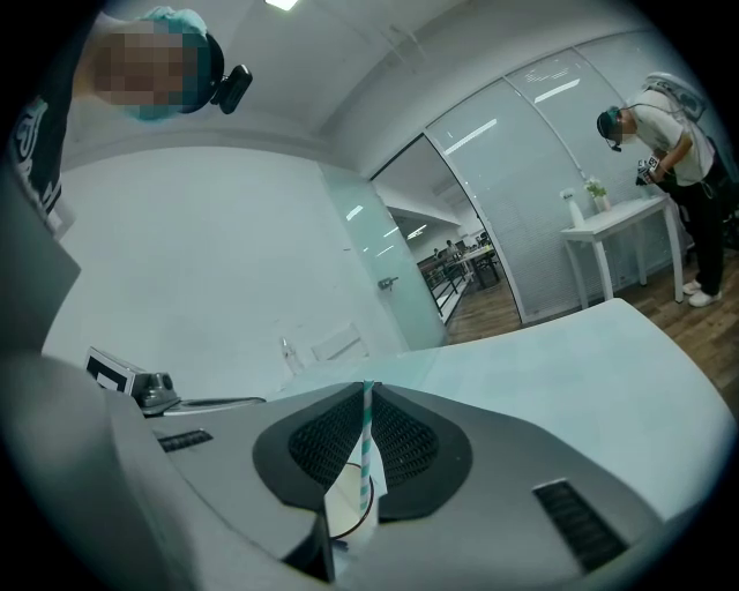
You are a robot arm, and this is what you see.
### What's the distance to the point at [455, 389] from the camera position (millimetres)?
283

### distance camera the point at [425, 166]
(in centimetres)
202.1

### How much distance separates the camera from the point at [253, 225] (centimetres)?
91.9

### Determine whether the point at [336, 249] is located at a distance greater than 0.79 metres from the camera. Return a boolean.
true

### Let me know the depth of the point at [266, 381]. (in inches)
28.6

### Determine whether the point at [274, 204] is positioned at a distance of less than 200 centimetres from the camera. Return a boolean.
true

